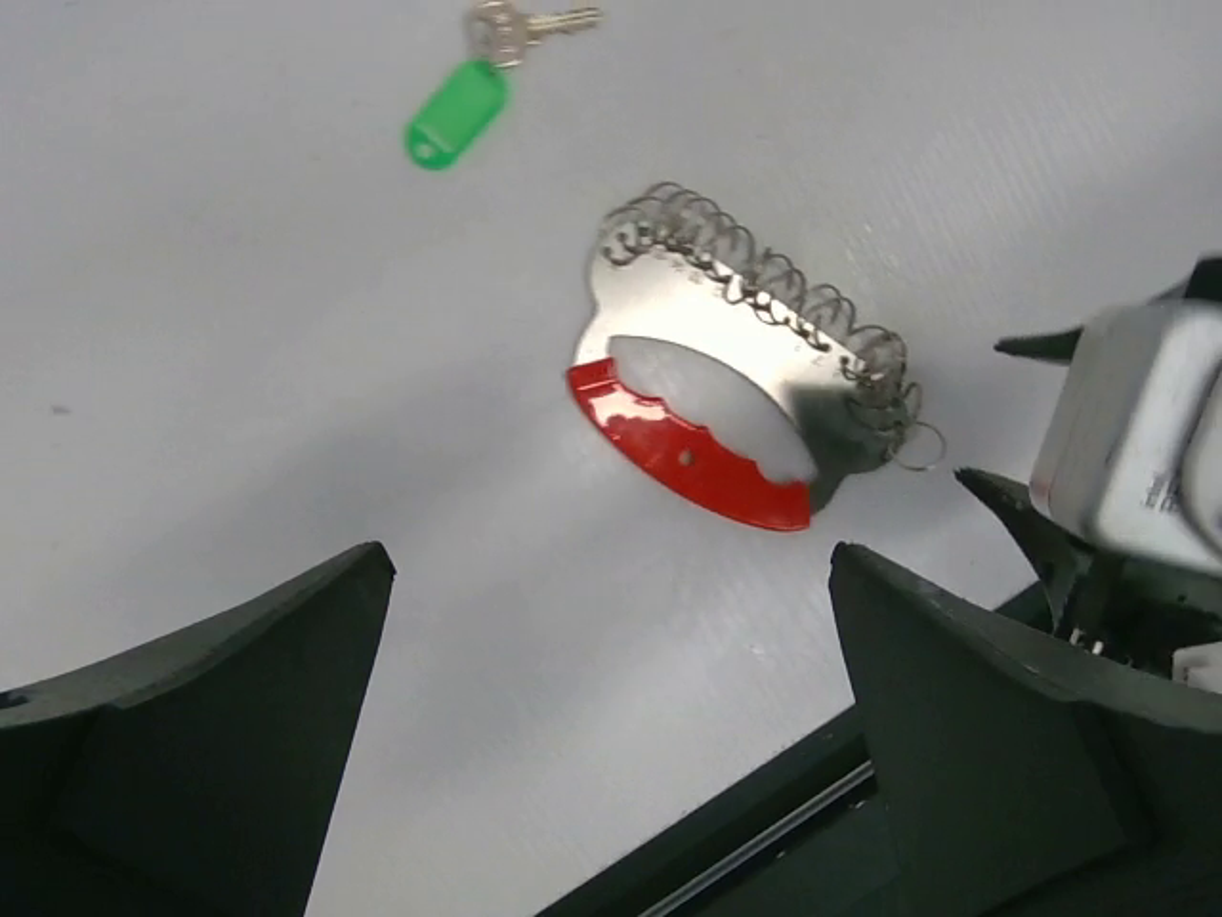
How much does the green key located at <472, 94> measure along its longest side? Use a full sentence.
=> The estimated length of the green key located at <472, 94> is 4.7 centimetres.
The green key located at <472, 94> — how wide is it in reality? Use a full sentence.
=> The breadth of the green key located at <472, 94> is about 2.2 centimetres.
